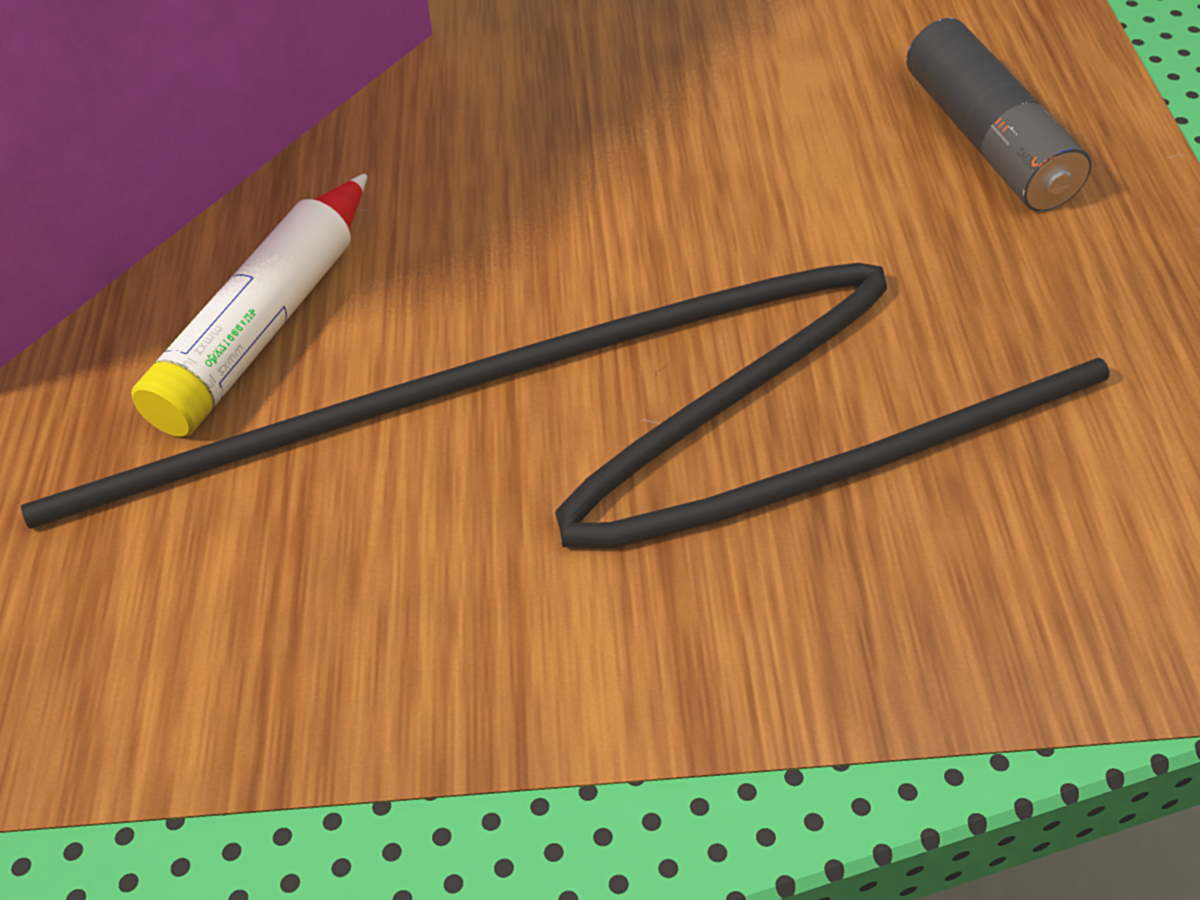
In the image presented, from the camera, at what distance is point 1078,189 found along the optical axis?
380mm

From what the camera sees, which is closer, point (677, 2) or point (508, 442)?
point (508, 442)

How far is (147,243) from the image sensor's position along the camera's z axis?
385 millimetres

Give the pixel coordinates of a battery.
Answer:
(998, 115)

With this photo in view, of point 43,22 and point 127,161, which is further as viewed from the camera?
point 127,161

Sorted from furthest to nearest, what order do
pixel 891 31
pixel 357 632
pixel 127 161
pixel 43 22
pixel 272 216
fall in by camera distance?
pixel 891 31, pixel 272 216, pixel 127 161, pixel 43 22, pixel 357 632

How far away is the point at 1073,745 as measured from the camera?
0.906 feet

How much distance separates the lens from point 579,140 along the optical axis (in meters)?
0.413

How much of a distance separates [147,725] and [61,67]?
16.6cm

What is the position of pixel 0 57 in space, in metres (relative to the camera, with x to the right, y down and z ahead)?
(-0.142, -0.093, 0.321)

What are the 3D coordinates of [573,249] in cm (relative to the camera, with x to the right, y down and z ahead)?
(-0.7, -5.6, 38.1)

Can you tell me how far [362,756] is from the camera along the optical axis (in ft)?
0.923

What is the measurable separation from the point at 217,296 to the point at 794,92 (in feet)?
0.626

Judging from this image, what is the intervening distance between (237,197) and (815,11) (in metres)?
0.200

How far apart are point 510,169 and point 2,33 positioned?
14.4 centimetres

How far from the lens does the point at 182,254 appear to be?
1.268 feet

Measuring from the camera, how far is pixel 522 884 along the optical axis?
263 millimetres

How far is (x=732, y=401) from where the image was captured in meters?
0.336
